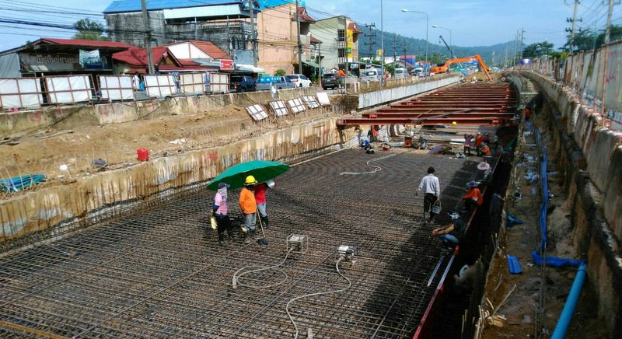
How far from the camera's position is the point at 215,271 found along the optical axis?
305 inches

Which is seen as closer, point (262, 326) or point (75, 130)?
point (262, 326)

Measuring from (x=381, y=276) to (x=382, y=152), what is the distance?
14524 millimetres

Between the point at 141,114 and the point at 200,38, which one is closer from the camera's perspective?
the point at 141,114

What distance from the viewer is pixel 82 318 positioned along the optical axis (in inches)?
248

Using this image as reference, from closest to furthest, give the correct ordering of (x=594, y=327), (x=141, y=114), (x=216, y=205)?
1. (x=594, y=327)
2. (x=216, y=205)
3. (x=141, y=114)

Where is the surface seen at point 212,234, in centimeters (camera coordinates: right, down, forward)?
(-221, 146, 964)

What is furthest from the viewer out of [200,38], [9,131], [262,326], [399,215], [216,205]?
[200,38]

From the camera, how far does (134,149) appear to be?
49.4 ft

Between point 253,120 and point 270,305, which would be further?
point 253,120

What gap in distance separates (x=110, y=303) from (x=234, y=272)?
6.67 feet

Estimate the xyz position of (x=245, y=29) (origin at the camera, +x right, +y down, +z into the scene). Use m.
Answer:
(-6.59, -14.09, 43.03)

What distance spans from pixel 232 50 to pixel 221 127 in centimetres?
2333

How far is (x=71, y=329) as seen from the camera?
6.04 m

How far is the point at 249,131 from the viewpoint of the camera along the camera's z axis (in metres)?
20.3

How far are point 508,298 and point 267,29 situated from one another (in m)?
47.0

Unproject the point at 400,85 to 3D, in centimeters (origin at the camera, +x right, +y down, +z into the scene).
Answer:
(812, -770, 3912)

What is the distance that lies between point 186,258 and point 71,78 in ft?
35.8

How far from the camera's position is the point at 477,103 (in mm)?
25641

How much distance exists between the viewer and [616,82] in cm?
695

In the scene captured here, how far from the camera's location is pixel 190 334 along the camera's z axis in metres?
5.88

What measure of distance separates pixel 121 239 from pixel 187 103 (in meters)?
11.1

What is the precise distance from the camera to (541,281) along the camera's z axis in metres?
5.77
